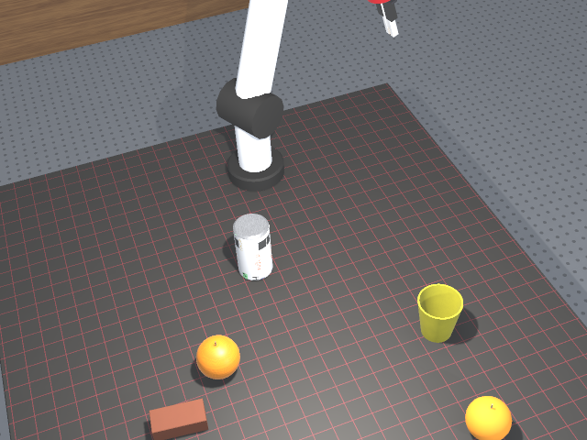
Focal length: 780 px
What's the z-distance of the cup at column 440, row 307 from the camera? (in centimetres)
138 cm
I want to know how far the cup at column 440, row 307 is from the can at column 253, row 247. (in centimetres)
35 cm
Is the separation between the can at column 253, row 247 and the camera under 190 cm?
yep
How far is pixel column 459, row 227 from me, looking through this camera? (in centimetres)
156 cm
